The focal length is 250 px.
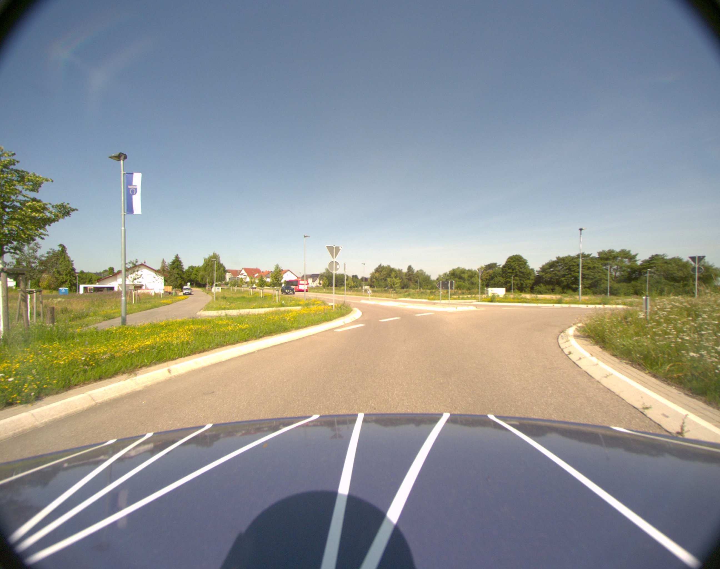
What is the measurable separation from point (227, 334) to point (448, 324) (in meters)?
8.14

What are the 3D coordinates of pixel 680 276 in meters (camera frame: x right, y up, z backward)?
(70.19, 2.37, -55.55)

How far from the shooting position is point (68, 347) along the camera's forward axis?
18.4 ft

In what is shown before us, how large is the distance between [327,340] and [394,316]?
660 cm

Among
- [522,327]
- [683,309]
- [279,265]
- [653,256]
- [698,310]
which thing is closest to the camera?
[698,310]

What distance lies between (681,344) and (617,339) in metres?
1.08

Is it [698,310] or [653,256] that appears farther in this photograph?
[653,256]

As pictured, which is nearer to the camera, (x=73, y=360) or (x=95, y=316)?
(x=73, y=360)

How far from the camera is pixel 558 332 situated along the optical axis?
8.28 meters

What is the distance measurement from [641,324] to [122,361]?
1172 cm

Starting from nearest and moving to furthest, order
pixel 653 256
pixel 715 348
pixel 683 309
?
1. pixel 715 348
2. pixel 683 309
3. pixel 653 256

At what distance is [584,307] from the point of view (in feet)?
58.4

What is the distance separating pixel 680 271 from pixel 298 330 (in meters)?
86.8

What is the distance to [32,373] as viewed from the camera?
4005mm

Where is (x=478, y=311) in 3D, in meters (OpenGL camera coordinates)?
(7.41, -1.49, -15.96)

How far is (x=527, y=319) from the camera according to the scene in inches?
460

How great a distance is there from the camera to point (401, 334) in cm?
828

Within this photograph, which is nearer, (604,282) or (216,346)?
(216,346)

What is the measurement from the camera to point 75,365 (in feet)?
13.5

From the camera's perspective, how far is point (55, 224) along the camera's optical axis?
6081 mm

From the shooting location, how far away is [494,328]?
365 inches

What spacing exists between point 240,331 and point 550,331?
389 inches

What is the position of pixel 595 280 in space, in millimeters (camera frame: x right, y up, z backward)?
(62757, 1882, -67729)
